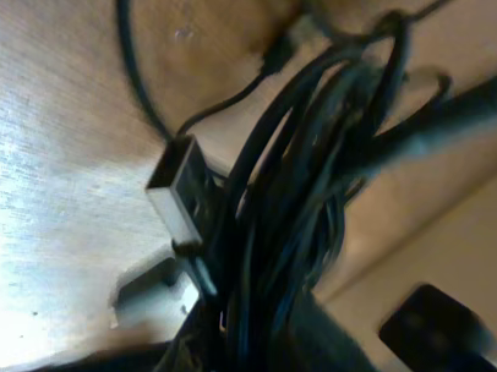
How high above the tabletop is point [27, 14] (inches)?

0.0 inches

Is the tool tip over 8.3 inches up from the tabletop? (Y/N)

N

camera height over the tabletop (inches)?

5.0 inches

